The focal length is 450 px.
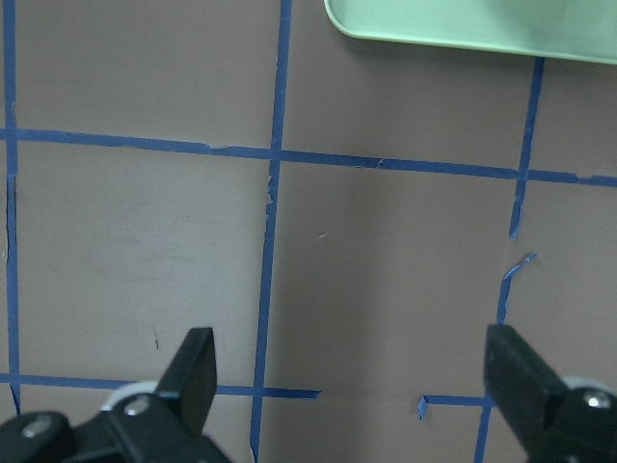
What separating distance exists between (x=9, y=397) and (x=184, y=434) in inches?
18.55

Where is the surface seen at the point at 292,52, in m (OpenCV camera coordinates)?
(-0.021, -0.161, 0.409)

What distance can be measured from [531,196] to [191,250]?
334 mm

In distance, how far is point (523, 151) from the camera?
434 millimetres

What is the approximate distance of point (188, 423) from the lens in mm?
112

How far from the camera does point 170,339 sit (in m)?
0.44

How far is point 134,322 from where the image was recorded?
0.43m

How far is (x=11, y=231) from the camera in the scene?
41.7 centimetres

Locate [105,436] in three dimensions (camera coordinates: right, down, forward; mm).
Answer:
(-44, 43, 94)

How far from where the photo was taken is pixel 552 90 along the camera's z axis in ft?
1.40

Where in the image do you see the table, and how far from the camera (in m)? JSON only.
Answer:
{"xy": [145, 240], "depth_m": 0.425}

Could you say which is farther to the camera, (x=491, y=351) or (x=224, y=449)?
(x=224, y=449)

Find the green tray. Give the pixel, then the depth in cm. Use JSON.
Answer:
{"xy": [433, 25], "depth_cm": 40.8}

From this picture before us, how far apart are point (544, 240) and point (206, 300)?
339 millimetres

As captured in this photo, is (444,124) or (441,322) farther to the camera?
(441,322)

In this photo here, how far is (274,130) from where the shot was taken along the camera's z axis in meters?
0.42

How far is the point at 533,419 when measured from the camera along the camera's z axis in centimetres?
11.1

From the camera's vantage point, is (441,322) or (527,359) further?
(441,322)

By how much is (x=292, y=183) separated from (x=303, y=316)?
0.13m
